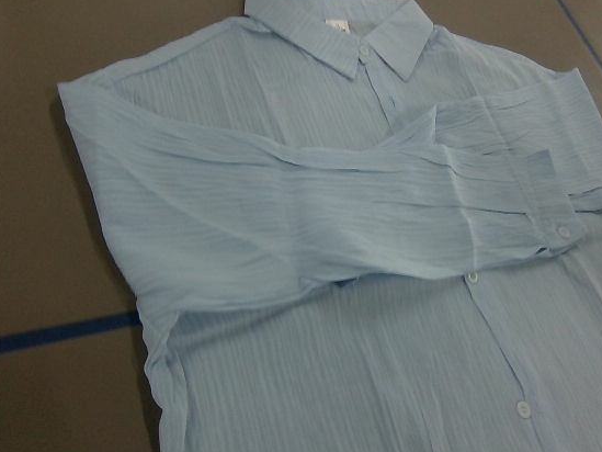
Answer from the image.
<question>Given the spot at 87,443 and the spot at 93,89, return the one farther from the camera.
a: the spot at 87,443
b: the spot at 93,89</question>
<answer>b</answer>
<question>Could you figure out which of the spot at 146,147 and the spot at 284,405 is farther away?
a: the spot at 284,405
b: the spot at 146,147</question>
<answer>b</answer>
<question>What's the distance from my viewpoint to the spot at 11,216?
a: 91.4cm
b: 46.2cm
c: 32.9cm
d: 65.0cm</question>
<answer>c</answer>
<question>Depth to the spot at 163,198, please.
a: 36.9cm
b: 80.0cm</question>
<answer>a</answer>
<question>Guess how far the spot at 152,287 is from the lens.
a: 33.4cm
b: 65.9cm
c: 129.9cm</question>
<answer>a</answer>
